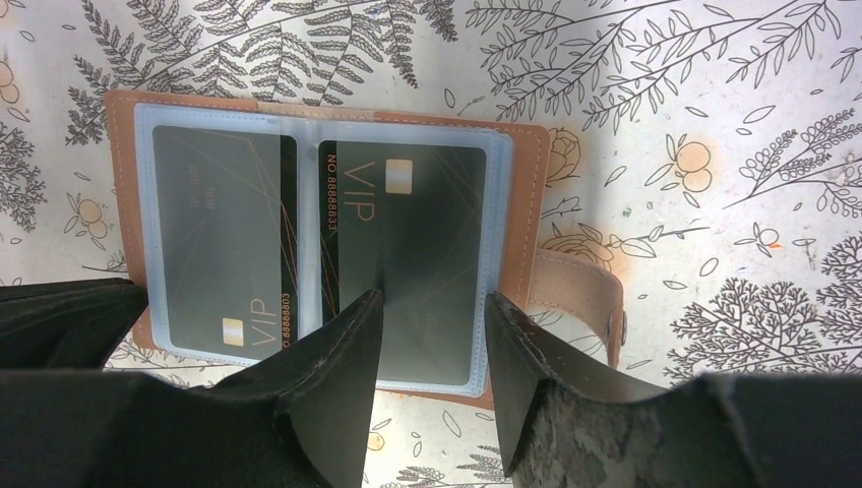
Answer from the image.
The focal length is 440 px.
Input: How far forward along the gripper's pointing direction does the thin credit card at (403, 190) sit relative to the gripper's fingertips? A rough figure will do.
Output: 0.03m
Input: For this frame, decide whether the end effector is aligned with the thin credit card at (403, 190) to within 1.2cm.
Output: no
